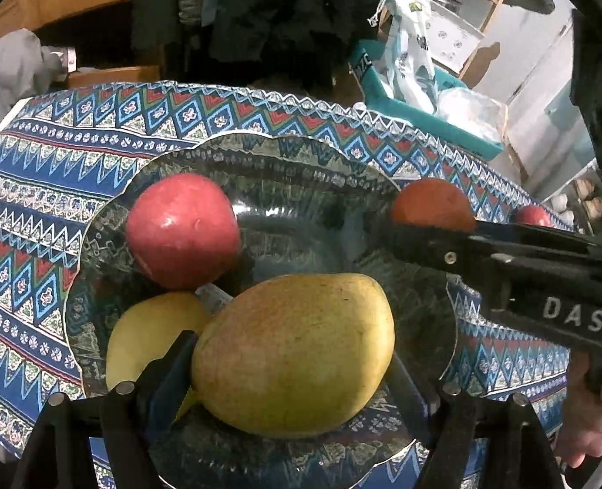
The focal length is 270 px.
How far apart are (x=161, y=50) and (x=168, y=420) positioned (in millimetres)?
728

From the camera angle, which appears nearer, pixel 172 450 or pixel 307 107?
pixel 172 450

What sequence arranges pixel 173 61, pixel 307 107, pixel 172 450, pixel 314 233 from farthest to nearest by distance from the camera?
1. pixel 173 61
2. pixel 307 107
3. pixel 314 233
4. pixel 172 450

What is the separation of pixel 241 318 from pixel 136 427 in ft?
0.165

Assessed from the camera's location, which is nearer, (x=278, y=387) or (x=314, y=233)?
(x=278, y=387)

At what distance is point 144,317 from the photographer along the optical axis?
11.5 cm

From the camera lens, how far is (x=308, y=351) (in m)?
0.076

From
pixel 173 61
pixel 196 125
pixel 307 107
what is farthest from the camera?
pixel 173 61

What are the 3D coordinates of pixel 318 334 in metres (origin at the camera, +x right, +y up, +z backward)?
(0.006, -0.028, -0.079)

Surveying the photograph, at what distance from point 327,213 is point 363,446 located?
18.0cm

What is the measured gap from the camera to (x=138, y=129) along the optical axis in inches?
8.52

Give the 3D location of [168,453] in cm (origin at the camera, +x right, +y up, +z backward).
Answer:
(-7.5, -11.9, -10.3)

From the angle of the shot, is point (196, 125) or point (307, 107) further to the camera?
point (307, 107)

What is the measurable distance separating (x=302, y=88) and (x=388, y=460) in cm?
78.2

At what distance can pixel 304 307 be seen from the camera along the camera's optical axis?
0.275ft

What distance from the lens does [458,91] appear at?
42.4 cm

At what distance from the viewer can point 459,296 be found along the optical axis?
0.205 metres

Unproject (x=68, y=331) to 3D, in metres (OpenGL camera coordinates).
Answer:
(-0.139, -0.050, -0.108)

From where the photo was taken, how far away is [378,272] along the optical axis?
0.192m

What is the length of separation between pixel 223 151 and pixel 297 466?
233 mm

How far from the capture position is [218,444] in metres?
0.125

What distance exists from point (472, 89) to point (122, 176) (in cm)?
193.6

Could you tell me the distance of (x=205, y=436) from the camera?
0.125 m
